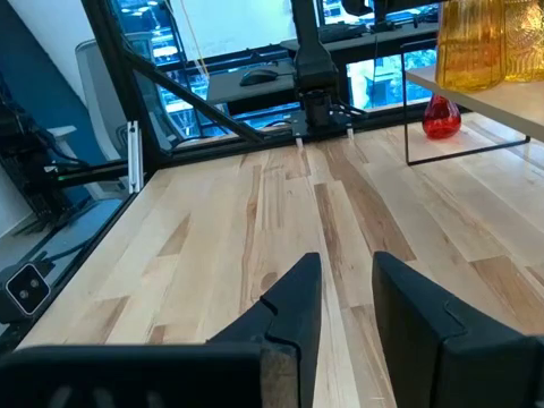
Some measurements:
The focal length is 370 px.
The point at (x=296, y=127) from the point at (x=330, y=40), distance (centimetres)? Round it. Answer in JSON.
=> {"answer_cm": 52}
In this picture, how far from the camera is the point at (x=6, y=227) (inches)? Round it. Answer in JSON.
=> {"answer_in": 119}
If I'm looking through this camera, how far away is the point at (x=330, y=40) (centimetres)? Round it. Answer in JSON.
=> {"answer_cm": 115}
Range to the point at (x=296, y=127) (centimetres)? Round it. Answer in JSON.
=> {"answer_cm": 80}
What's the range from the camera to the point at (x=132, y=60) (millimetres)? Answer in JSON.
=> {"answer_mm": 721}
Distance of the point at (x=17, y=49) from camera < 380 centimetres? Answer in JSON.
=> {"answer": true}
